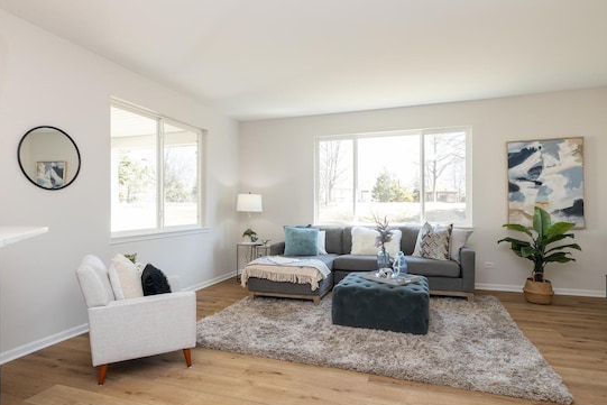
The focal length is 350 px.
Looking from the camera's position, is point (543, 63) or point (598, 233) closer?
point (543, 63)

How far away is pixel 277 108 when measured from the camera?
216 inches

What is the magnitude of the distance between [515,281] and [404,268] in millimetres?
2124

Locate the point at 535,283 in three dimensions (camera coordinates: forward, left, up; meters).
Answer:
(4.38, -2.91, -1.01)

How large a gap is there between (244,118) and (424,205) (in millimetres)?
3379

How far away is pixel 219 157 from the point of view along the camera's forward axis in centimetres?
575

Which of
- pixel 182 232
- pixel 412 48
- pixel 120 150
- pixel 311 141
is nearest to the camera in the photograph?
pixel 412 48

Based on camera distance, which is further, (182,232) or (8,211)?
(182,232)

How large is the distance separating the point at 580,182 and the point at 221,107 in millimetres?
5171

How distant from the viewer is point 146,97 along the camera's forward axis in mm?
4196

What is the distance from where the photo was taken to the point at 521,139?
493cm

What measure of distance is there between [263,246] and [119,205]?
2.31 m

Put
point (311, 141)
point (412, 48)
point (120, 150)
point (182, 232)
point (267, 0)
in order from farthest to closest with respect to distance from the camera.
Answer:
1. point (311, 141)
2. point (182, 232)
3. point (120, 150)
4. point (412, 48)
5. point (267, 0)

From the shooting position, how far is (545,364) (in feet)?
8.60

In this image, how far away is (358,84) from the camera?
14.5 feet

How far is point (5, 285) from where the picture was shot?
276 centimetres

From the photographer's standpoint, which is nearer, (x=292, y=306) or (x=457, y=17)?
(x=457, y=17)

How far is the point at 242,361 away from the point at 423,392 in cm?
135

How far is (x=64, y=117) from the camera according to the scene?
3.25 meters

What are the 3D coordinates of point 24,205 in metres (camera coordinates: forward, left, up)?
(2.91, 2.33, -0.03)

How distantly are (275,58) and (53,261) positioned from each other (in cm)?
286

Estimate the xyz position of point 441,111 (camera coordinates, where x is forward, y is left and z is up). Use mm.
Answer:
(5305, -2093, 1378)

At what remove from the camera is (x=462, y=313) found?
12.6 ft
